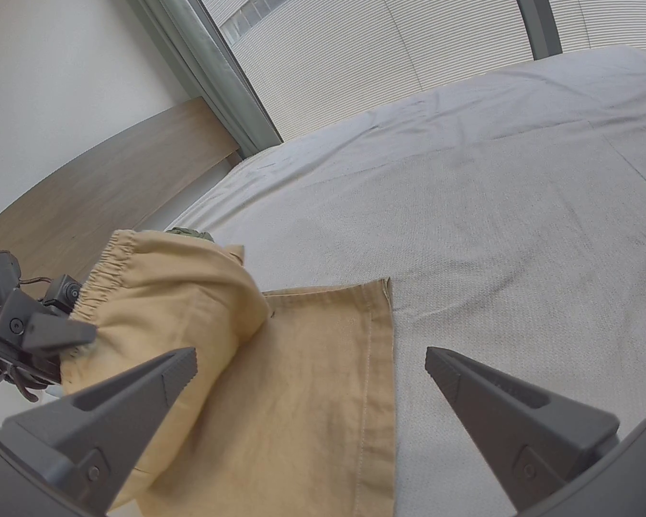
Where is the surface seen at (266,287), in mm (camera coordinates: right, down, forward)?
(-75, 40, 329)

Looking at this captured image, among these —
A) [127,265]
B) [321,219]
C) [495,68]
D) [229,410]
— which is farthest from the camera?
[495,68]

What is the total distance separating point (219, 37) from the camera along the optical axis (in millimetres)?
967

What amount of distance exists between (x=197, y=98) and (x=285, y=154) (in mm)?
739

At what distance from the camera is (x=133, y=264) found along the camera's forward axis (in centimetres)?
15.4

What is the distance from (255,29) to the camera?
3.047ft

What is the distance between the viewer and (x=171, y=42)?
88.7cm

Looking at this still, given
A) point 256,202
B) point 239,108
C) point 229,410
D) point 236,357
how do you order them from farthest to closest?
point 239,108
point 256,202
point 236,357
point 229,410

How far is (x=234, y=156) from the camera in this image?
1366 millimetres

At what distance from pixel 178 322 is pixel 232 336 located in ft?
0.207

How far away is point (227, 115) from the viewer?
1.175 metres

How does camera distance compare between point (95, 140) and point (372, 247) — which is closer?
point (372, 247)

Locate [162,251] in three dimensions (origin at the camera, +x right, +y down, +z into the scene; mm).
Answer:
(-123, -3, 169)

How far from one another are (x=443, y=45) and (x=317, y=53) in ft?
1.916

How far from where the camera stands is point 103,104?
75.0cm

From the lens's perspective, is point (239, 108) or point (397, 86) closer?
point (397, 86)

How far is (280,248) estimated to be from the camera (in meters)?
0.390

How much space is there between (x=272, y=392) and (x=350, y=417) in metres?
0.078

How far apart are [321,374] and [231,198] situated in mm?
706

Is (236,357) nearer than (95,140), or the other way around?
(236,357)

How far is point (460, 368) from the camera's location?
0.074m

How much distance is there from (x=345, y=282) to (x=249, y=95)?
127.3cm

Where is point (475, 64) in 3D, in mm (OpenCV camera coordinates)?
(667, -793, 764)
